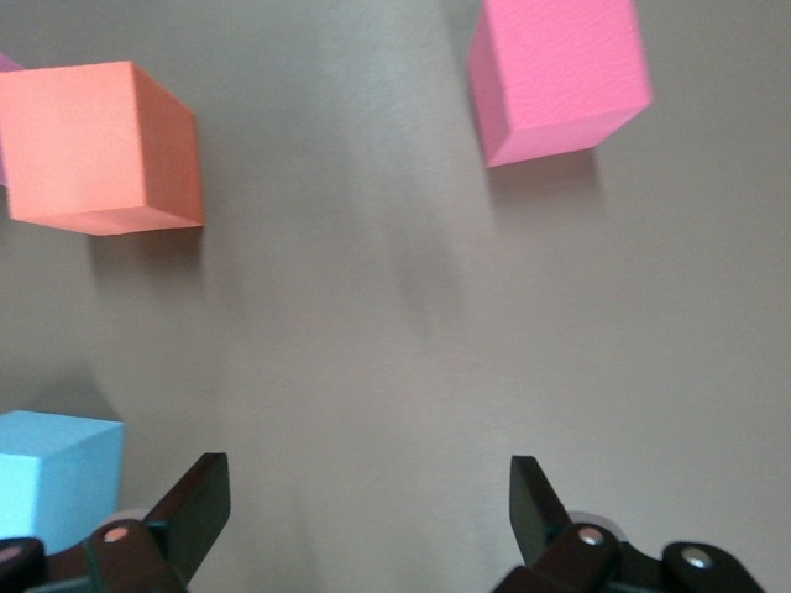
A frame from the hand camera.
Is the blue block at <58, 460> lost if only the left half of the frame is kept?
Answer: no
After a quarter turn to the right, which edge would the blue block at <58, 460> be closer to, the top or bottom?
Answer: top
